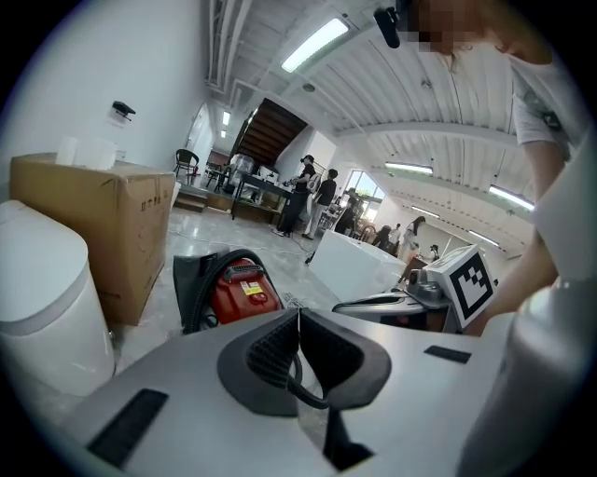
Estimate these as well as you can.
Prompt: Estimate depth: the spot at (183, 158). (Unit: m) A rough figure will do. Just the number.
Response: 2.19

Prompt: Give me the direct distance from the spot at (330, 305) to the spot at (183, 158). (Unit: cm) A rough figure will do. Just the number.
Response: 362

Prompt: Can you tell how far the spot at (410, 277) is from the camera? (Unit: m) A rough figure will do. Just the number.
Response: 0.16

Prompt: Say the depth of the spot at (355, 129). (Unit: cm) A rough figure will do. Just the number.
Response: 260

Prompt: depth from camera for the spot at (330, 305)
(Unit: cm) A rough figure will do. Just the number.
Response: 123

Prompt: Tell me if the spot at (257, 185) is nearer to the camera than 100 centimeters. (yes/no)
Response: No.

